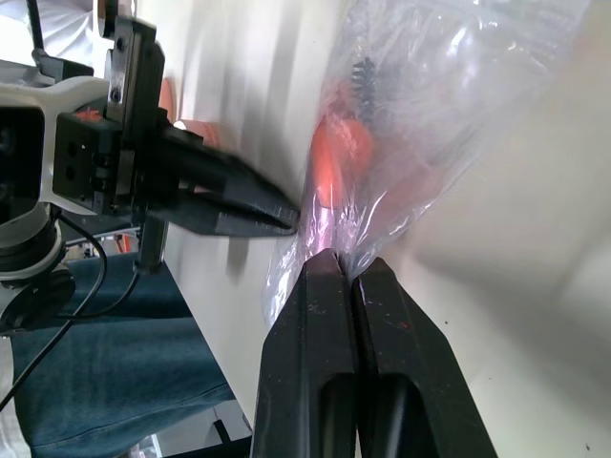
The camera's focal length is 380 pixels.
In the real scene, the spot at pixel (224, 193) and the spot at pixel (554, 279) are separated by 4 inches, point to point.
The range from the camera to the spot at pixel (213, 319) is 10 inches.
The spot at pixel (222, 40) sits deeper in the scene than the spot at pixel (554, 279), by 6 inches.
Of the spot at pixel (231, 332) and the spot at pixel (148, 78), nearest the camera position is the spot at pixel (148, 78).
From the viewpoint, the spot at pixel (224, 193) is farther than the spot at pixel (346, 37) by approximately 1 inch.
The estimated distance from the spot at pixel (148, 78) to the spot at pixel (231, 332) is 6 inches.
The estimated distance from the spot at pixel (213, 319) to the spot at pixel (222, 40) is 7 inches.
